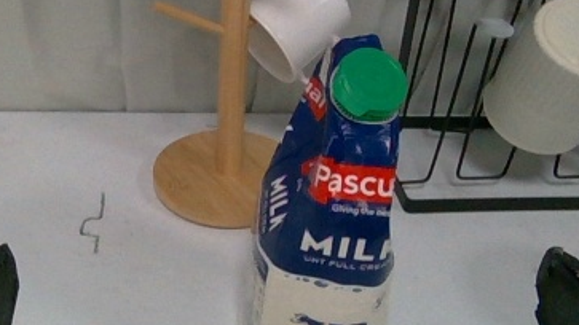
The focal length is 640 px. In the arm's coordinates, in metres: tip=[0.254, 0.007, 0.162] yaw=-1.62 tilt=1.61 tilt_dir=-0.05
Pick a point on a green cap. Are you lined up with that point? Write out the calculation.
Green cap: pixel (369, 83)
Spot straight below the gripper: below the picture
Gap right in the picture ≈ 0.061 m
Gap up in the picture ≈ 0.160 m
Picture right, in the arm's axes = (cos(yaw), sin(yaw)) = (cos(-1.62), sin(-1.62)) = (-0.049, -0.999)
Picture up, in the arm's axes = (-sin(yaw), cos(yaw)) = (0.999, -0.049)
Move = gap right × picture right + gap up × picture up = 0.061 × (-0.049, -0.999) + 0.160 × (0.999, -0.049) = (0.157, -0.069) m
New position = tip + move = (0.254, 0.007) + (0.157, -0.069) = (0.411, -0.062) m
Distance to move = √(0.157² + (-0.069)²) = 0.171 m
Lined up (within 0.02 m)? 0.171 ≥ 0.02, so no
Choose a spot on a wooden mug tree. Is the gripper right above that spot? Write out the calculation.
Wooden mug tree: pixel (209, 172)
Spot straight below the gripper: below the picture
Gap right in the picture ≈ 0.004 m
Gap up in the picture ≈ 0.366 m
Picture right, in the arm's axes = (cos(yaw), sin(yaw)) = (cos(-1.62), sin(-1.62)) = (-0.049, -0.999)
Picture up, in the arm's axes = (-sin(yaw), cos(yaw)) = (0.999, -0.049)
Move = gap right × picture right + gap up × picture up = 0.004 × (-0.049, -0.999) + 0.366 × (0.999, -0.049) = (0.365, -0.022) m
New position = tip + move = (0.254, 0.007) + (0.365, -0.022) = (0.619, -0.015) m
Distance to move = √(0.365² + (-0.022)²) = 0.366 m
Lined up (within 0.02 m)? 0.366 ≥ 0.02, so no
